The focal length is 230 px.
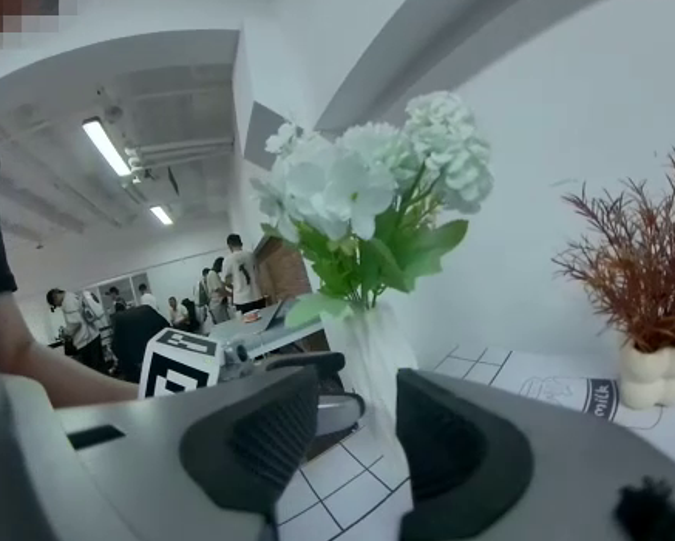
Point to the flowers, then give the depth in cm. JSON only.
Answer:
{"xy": [371, 190], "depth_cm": 11.0}

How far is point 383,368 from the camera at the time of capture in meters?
0.20

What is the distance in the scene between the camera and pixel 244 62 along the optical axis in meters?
0.69

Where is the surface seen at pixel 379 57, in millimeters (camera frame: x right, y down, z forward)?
(94, -529, 443)

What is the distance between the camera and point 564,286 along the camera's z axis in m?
0.35

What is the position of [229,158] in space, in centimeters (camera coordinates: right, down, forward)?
(-171.4, -171.1, 325.4)

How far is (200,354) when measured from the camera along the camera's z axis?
189 mm

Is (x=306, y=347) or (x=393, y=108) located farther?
(x=306, y=347)

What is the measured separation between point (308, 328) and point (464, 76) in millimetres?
1224

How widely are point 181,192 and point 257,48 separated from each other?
168.89 inches

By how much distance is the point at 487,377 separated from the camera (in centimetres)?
33.3

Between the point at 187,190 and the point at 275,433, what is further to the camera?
the point at 187,190

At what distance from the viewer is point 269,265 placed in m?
2.98

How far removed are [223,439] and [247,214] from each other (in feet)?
9.96

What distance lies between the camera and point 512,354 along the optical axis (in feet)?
1.18

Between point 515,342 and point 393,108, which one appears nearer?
point 515,342

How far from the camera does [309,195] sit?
0.400ft

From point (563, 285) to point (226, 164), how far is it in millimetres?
4418

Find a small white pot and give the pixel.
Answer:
(657, 371)
